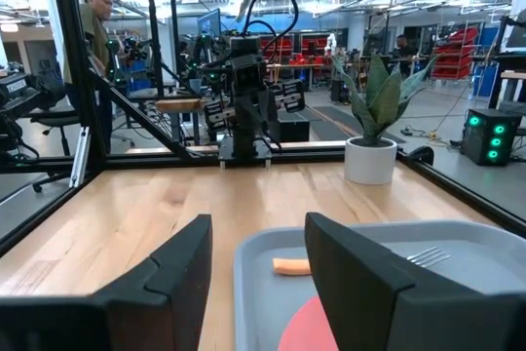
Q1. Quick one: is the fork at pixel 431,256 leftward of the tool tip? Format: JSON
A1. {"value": false}

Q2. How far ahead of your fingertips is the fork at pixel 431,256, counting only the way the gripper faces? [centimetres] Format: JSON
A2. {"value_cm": 25.5}

